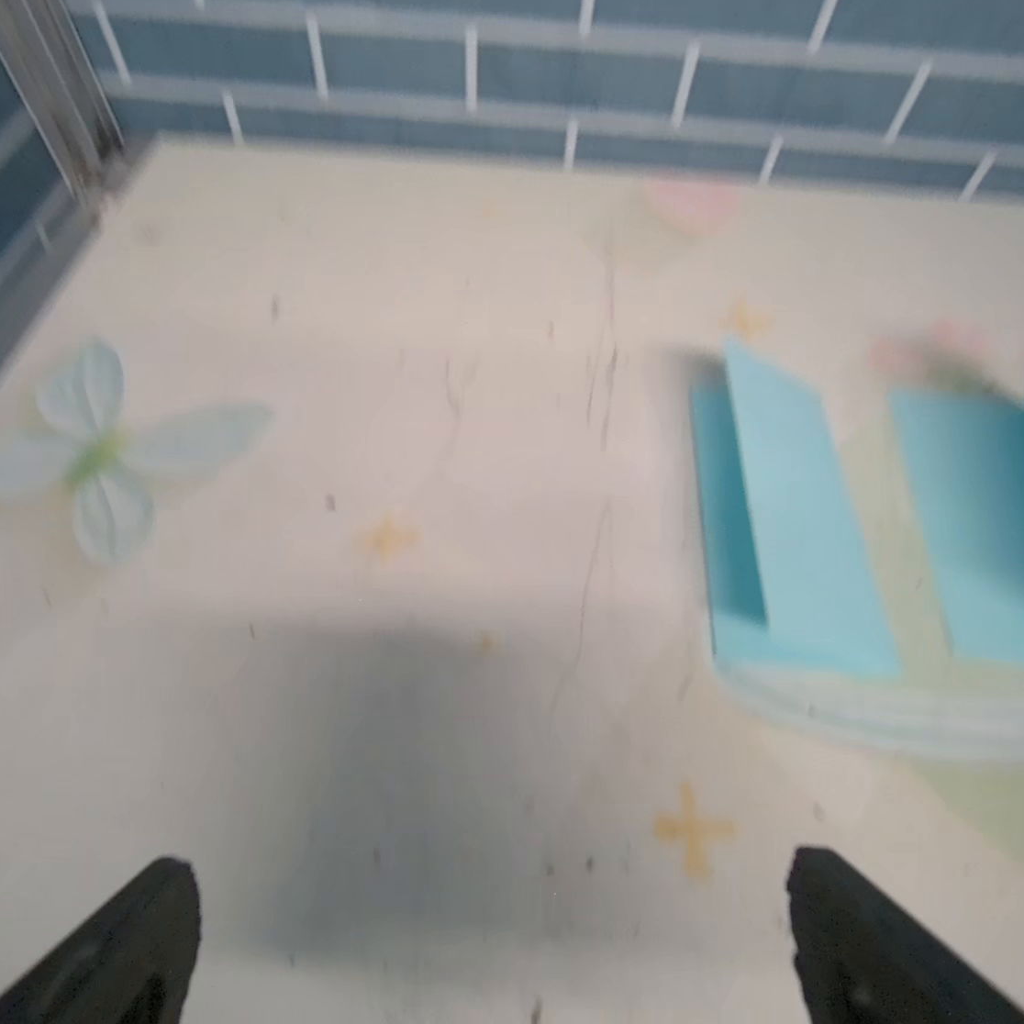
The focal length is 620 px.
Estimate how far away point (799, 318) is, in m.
0.299
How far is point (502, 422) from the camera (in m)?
0.259
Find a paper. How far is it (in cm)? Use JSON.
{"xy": [796, 605], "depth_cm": 21.8}
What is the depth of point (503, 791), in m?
0.186
